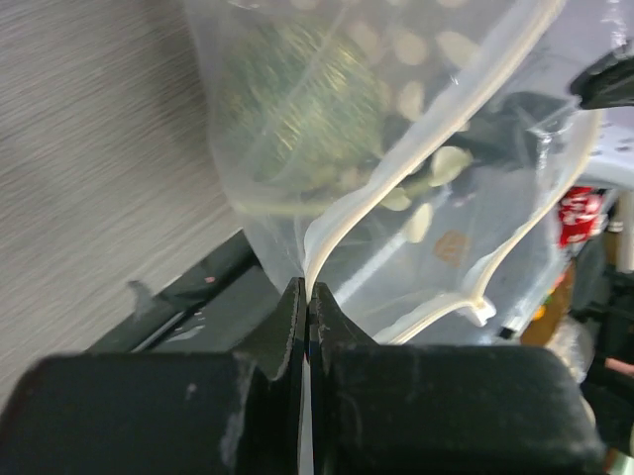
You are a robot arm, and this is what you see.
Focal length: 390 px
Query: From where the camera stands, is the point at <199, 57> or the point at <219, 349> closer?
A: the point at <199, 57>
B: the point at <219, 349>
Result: A
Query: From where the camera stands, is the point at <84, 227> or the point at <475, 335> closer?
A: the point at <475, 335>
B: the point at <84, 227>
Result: B
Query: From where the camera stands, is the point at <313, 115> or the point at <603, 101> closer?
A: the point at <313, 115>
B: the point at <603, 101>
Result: B
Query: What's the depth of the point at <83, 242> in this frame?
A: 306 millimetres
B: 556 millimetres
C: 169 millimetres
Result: A
